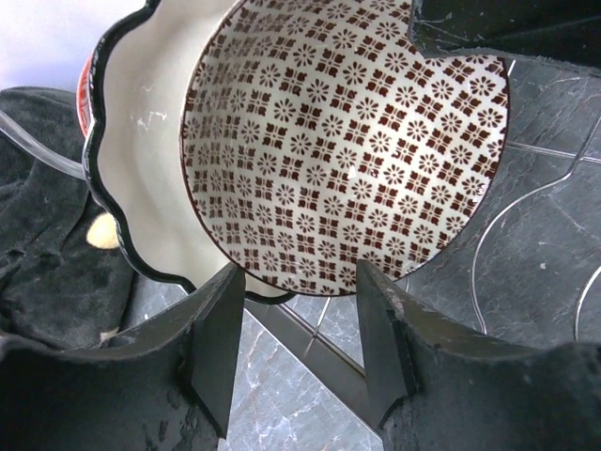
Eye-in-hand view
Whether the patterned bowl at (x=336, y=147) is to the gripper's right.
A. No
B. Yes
B. Yes
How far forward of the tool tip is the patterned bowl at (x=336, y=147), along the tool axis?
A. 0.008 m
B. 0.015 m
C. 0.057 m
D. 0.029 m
C. 0.057 m
